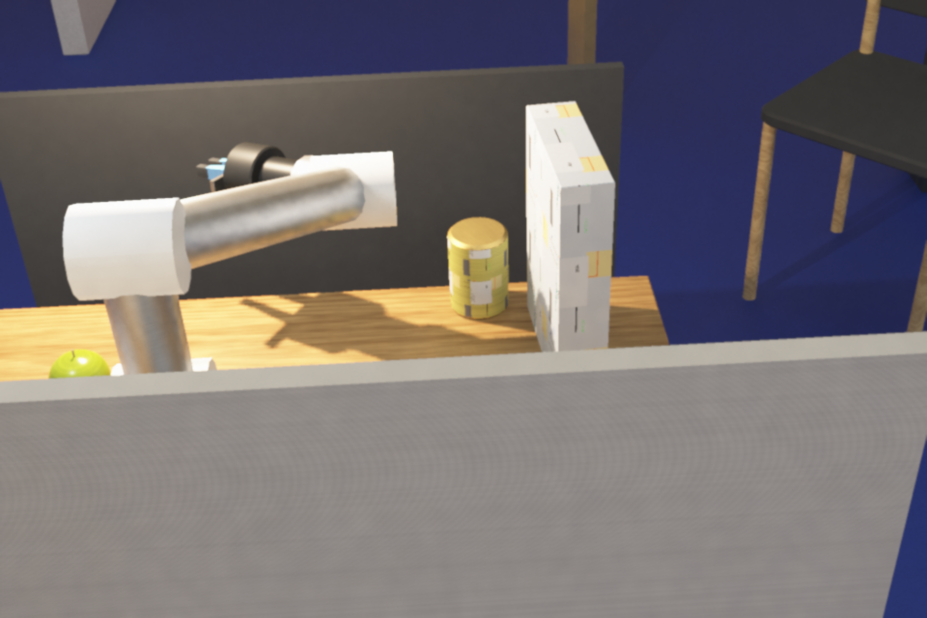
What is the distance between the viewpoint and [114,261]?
3.481ft

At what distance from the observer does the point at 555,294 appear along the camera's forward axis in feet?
4.410

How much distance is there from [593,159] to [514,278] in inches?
27.90

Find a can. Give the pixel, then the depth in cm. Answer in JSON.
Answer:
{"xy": [478, 267], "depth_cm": 149.9}

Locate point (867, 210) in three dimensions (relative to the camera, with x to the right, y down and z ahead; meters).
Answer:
(1.000, -0.242, 3.038)

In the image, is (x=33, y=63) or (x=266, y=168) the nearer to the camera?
(x=266, y=168)

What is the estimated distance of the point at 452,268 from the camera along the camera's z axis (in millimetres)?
1523

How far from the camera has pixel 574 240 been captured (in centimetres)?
128.8

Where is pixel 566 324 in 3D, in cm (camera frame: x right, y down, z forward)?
(11.3, 1.8, 135.0)

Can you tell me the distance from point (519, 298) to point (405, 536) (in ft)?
2.762

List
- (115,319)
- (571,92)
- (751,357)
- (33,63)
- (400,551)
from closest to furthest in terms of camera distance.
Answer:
1. (751,357)
2. (400,551)
3. (115,319)
4. (571,92)
5. (33,63)

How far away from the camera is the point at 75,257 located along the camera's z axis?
105.8 cm

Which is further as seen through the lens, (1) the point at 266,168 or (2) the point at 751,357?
(1) the point at 266,168

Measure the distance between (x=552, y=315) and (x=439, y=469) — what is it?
2.172 feet

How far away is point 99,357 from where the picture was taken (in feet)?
4.651

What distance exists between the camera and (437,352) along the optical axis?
149.4 centimetres

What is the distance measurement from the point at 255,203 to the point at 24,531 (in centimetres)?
53.3

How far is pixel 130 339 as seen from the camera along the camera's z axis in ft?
3.690
